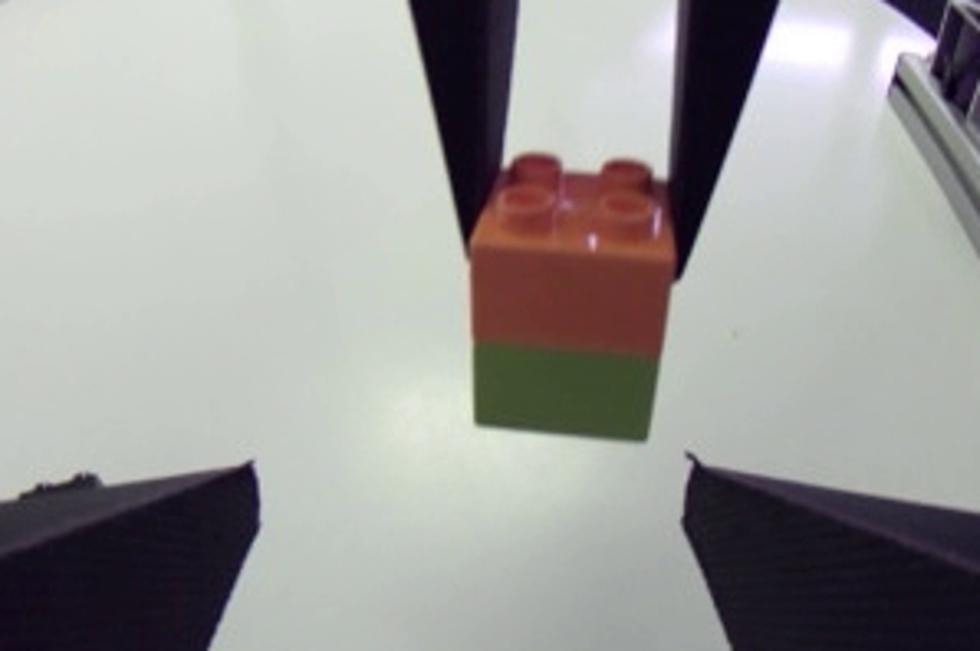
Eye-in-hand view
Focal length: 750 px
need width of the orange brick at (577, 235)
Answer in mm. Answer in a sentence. It measures about 30 millimetres.
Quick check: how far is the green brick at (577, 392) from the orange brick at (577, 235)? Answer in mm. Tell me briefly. 28 millimetres
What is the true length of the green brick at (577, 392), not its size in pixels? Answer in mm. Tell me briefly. 30 millimetres end to end.
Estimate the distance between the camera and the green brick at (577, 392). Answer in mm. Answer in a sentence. It's about 124 millimetres away.
